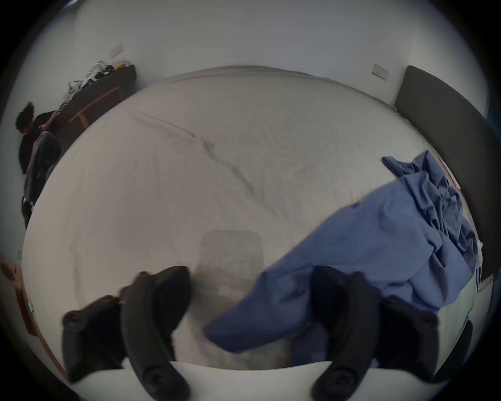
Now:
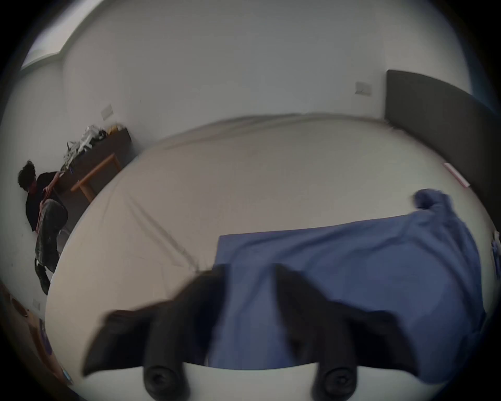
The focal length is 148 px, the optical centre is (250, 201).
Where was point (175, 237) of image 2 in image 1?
[175, 122]
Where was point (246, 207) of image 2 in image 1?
[248, 107]
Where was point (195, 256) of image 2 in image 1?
[193, 130]
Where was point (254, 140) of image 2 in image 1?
[262, 79]
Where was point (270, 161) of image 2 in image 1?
[275, 91]
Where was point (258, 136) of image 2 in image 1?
[266, 78]
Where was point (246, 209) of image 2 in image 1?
[247, 108]
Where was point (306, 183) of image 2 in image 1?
[306, 106]
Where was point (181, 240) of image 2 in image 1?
[181, 123]
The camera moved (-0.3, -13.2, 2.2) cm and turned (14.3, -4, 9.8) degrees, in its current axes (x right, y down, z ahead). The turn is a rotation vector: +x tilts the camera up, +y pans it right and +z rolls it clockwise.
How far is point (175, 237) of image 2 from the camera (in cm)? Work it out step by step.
Same point in image 1: (175, 122)
Lens distortion: too large to triangulate
Estimated depth ≈ 25.1 cm
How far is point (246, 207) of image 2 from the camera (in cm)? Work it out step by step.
Same point in image 1: (248, 107)
Lens distortion: too large to triangulate
Estimated depth ≈ 28.6 cm
